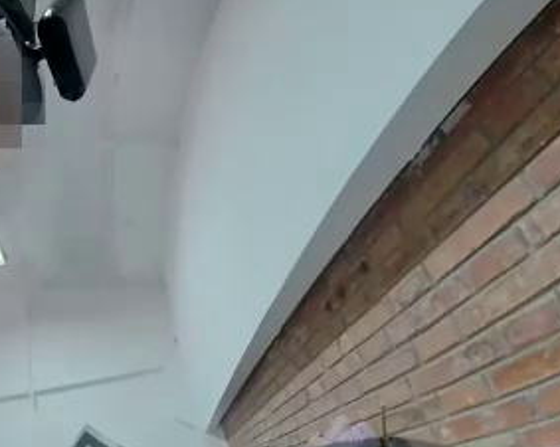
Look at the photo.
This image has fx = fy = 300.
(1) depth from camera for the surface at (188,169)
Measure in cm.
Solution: 195.1 cm
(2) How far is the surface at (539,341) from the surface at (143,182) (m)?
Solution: 2.727 m
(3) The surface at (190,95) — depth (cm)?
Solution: 207.3 cm
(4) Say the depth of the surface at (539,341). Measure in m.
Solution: 0.297 m
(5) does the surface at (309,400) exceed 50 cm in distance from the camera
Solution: yes
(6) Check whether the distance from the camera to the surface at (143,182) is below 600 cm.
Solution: yes
